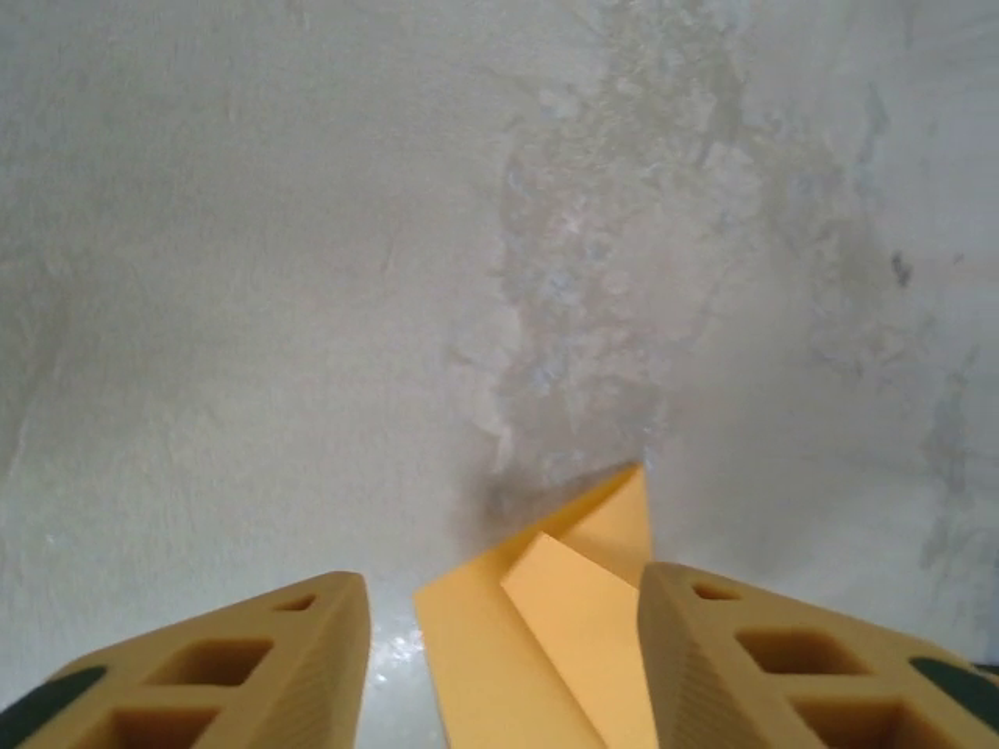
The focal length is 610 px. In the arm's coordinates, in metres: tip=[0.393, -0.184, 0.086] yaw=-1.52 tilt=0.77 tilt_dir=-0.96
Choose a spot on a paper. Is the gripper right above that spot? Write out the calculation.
Paper: pixel (504, 695)
Going straight down, the gripper lands at: (317, 493)
Error right in the picture ≈ 0.062 m
Error up in the picture ≈ -0.076 m
Picture right, in the arm's axes = (cos(yaw), sin(yaw)) = (cos(-1.52), sin(-1.52)) = (0.051, -0.999)
Picture up, in the arm's axes = (-sin(yaw), cos(yaw)) = (0.999, 0.051)
Move = error right · picture right + error up · picture up = 0.062 · (0.051, -0.999) + (-0.076) · (0.999, 0.051) = (-0.073, -0.066) m
Target = tip + move = (0.393, -0.184) + (-0.073, -0.066) = (0.320, -0.250) m
Distance to move = √((-0.073)² + (-0.066)²) = 0.098 m
Lined up (within 0.02 m)? 0.098 ≥ 0.02, so no
